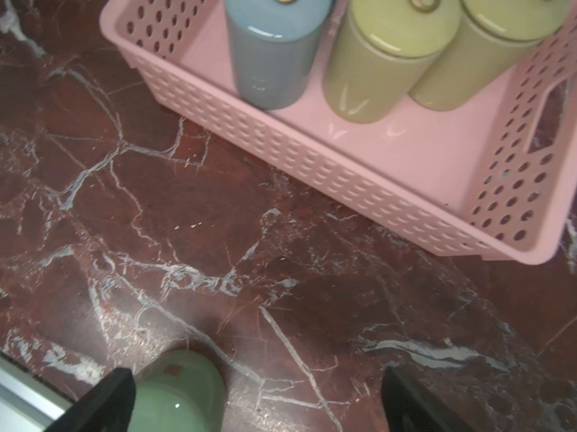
* **Aim at the pink basket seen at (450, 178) image vertical direction:** up
* **finger-to-blue tea canister gap:** 20.3 cm
* **the pink basket distance to camera:** 25.9 cm
* **the pink basket left or right of hand:** right
